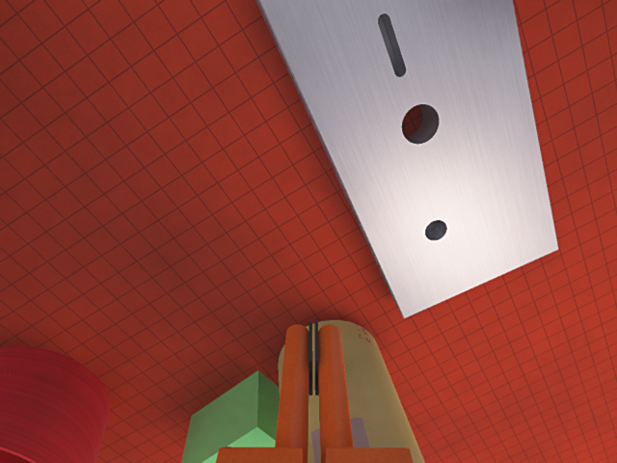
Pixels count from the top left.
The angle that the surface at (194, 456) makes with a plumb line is 0°.
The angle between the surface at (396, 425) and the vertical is 0°.
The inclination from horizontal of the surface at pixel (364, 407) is 90°.
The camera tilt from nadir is 25°.
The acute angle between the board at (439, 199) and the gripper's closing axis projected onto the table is 65°.
